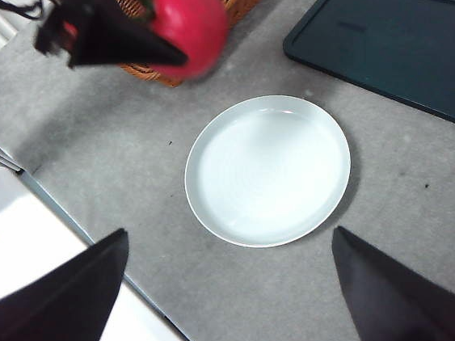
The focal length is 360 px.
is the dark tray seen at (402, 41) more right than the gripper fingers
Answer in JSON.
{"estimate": true}
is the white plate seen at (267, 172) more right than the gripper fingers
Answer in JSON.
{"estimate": true}
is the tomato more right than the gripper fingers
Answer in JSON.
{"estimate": false}
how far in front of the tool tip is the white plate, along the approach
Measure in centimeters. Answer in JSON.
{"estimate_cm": 26.7}
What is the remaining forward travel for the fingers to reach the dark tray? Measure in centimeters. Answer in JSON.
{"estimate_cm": 34.9}
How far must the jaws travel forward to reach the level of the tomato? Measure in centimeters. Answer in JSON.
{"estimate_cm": 17.8}
